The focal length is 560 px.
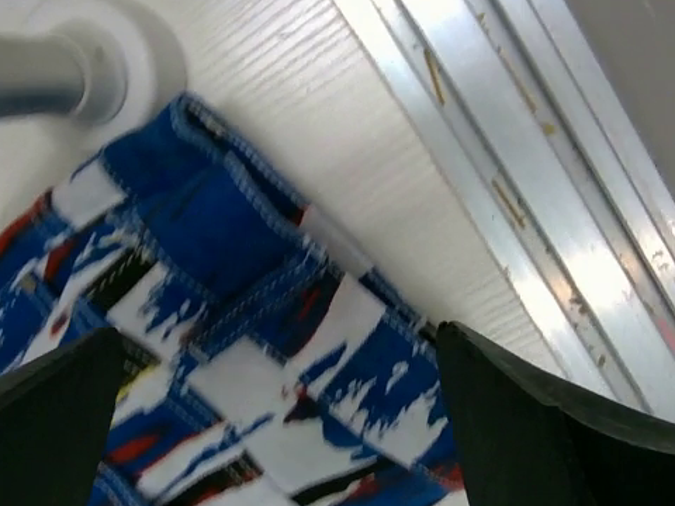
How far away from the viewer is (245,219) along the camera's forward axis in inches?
7.39

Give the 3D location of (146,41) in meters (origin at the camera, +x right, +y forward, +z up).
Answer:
(-0.069, 0.198, 0.077)

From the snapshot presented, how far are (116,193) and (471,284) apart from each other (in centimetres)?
14.7

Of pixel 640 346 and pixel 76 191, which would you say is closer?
pixel 76 191

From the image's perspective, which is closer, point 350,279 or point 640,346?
point 350,279

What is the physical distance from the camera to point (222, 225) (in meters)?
0.187

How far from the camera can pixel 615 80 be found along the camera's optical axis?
0.705 feet

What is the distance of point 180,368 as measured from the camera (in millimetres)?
197

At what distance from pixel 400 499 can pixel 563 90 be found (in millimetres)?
171

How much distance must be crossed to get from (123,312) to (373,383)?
0.093 metres

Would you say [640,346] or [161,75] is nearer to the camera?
[161,75]

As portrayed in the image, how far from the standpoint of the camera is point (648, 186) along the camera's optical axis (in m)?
0.226

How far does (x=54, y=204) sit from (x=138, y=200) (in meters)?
0.045

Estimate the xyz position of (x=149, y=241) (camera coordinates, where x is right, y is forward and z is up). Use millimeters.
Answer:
(-65, 188, 4)

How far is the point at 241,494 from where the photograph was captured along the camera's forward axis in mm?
210

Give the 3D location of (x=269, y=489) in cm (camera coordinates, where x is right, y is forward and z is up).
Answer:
(-2.6, 21.0, -9.1)

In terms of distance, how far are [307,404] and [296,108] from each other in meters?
0.114

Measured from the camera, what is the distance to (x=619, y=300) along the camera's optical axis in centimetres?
24.1

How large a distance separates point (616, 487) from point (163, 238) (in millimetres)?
156

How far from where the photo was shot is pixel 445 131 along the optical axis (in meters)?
0.225

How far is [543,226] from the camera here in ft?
0.772
